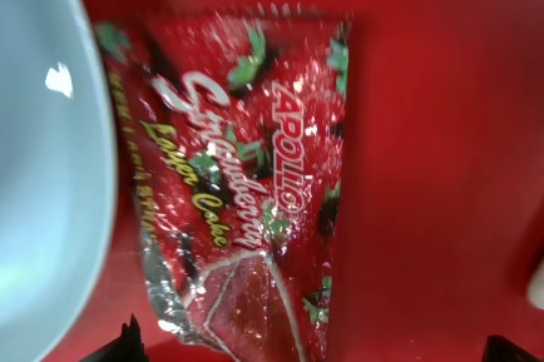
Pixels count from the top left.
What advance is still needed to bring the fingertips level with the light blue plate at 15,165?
~33 mm
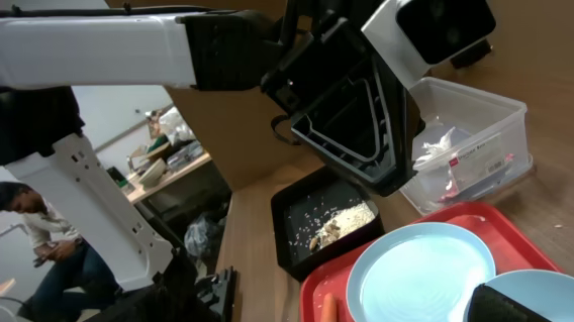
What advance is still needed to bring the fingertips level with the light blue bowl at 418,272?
~274 mm
